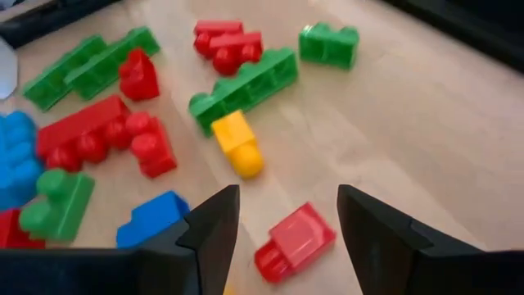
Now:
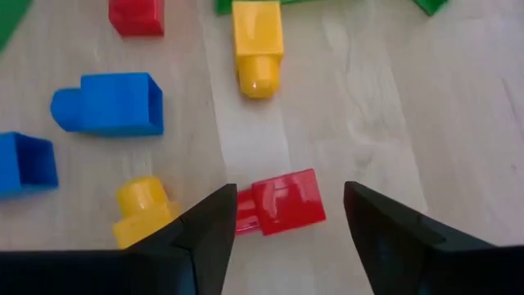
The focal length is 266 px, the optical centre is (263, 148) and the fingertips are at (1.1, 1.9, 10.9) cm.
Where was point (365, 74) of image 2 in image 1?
[324, 127]
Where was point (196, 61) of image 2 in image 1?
[203, 171]
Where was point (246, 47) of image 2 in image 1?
[229, 145]
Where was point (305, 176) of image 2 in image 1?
[306, 208]
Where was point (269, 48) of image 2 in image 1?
[244, 138]
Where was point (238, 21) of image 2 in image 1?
[218, 133]
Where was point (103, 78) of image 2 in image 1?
[144, 205]
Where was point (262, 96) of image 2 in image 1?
[254, 172]
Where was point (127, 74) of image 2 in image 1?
[159, 197]
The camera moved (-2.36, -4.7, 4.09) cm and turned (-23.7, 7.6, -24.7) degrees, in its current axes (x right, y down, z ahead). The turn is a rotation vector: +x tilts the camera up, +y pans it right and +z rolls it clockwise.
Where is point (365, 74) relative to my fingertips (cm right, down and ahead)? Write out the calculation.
Same point in image 1: (324, 127)
Lens distortion: small
Corrected for the turn = (324, 127) rotated by (23.7, -7.6, 24.7) degrees = (321, 35)
Shift in x = 321 - 365 = -44 px
Pixels from centre = 321 - 263 = 58 px
Depth = (focal length * move right - pixels from centre * move ahead) / shift = (266 * (-2.36) - 58 * 4.09) / (-44) = (-627.76 - 237.22) / (-44) = -864.98 / (-44) = 19.7 cm
Right of the camera = (x - centre x) * depth / focal length = (365 - 263) * 19.7 / 266 = 7.6 cm
Down from the camera = (y - centre y) * depth / focal length = (74 - 148) * 19.7 / 266 = -5.5 cm
From the fingertips = (right, down, depth) - fingertips = (7.6, -5.5, 19.7) - (1.1, 1.9, 10.9) = (6.5, -7.4, 8.8) cm
Is that point where the fingertips would close? no
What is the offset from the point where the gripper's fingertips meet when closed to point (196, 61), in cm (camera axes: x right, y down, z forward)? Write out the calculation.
Same point in image 1: (203, 171)
Lens distortion: small
Corrected for the turn = (203, 171) rotated by (23.7, -7.6, 24.7) degrees = (180, 20)
Shift in y = 20 - 61 = -41 px
Pixels from centre = 20 - 148 = -128 px
Depth = (focal length * move down - pixels from centre * move ahead) / shift = (266 * (-4.7) - (-128) * 4.09) / (-41) = (-1250.2 - (-523.52)) / (-41) = -726.68 / (-41) = 17.7 cm
Right of the camera = (x - centre x) * depth / focal length = (196 - 263) * 17.7 / 266 = -4.5 cm
Down from the camera = (y - centre y) * depth / focal length = (61 - 148) * 17.7 / 266 = -5.8 cm
From the fingertips = (right, down, depth) - fingertips = (-4.5, -5.8, 17.7) - (1.1, 1.9, 10.9) = (-5.6, -7.7, 6.8) cm
Is that point where the fingertips would close? no
